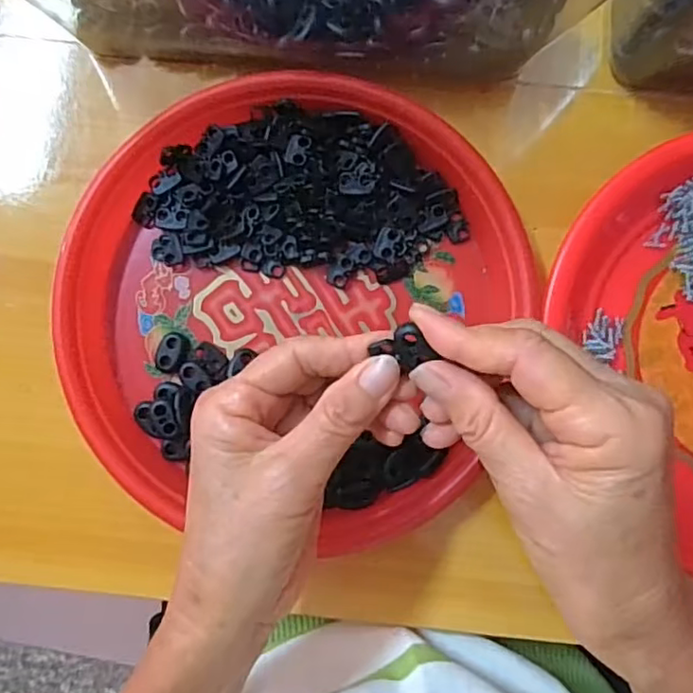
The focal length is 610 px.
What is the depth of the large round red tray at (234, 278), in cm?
31.9
